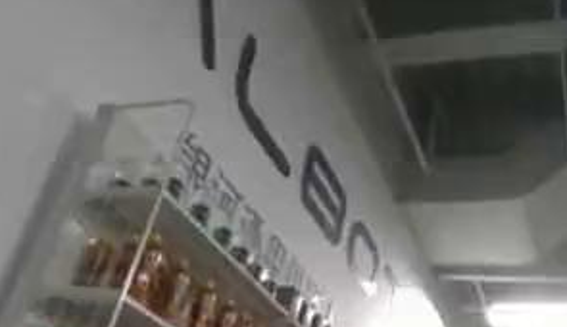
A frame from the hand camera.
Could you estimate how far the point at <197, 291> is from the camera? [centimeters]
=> The camera is 212.0 cm from the point at <197, 291>.
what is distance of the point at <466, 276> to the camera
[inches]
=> I'd say 230.0 in.
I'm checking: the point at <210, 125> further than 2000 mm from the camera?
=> Yes.
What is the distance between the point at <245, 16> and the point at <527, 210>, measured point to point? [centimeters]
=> approx 279.1 cm
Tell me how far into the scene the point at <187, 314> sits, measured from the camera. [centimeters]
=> Looks like 204.5 cm.
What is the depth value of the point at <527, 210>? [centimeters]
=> It's 471.7 cm away.
